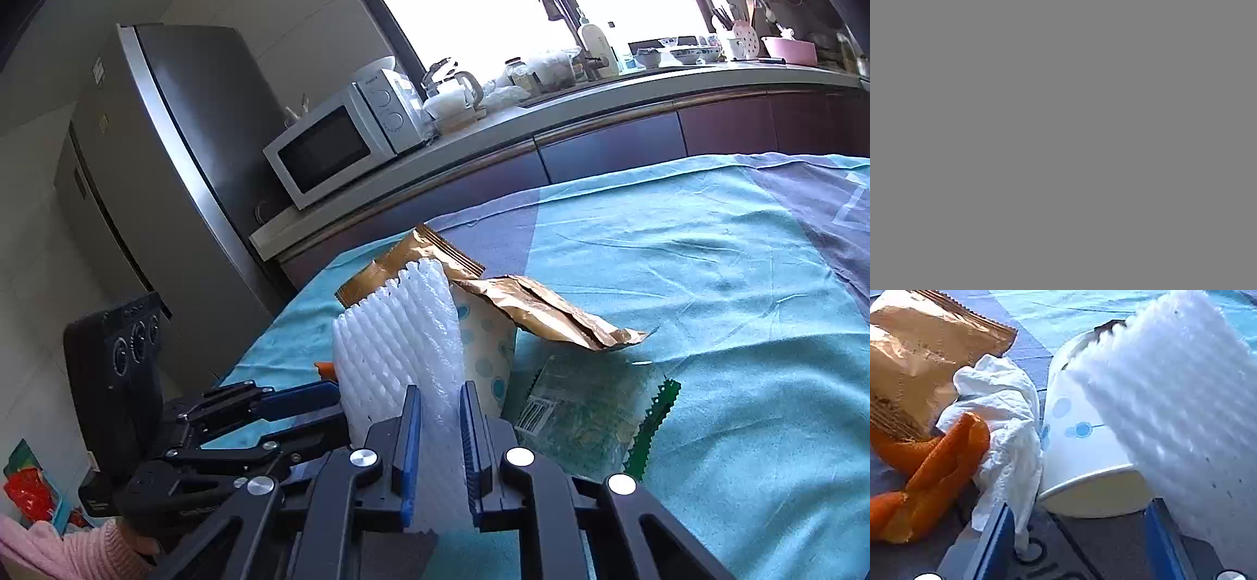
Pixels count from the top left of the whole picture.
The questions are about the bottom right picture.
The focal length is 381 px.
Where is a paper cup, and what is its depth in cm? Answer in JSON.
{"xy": [1086, 456], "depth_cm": 14.1}
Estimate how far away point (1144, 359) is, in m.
0.120
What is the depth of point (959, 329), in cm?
20.5
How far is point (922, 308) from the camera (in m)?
0.197
